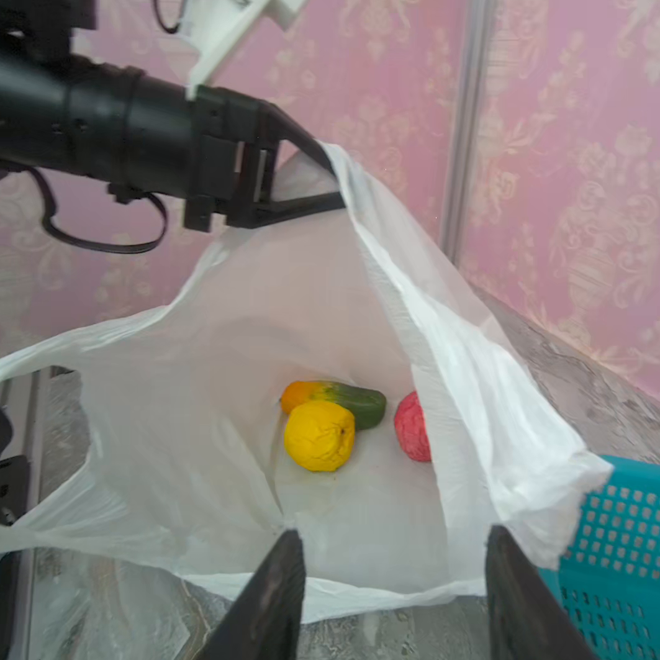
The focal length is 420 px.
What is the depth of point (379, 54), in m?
0.696
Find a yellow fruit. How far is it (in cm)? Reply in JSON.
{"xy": [320, 428], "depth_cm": 43.3}
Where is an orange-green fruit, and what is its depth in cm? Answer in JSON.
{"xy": [366, 402], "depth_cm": 49.2}
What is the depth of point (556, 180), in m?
0.716
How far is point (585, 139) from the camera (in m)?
0.657
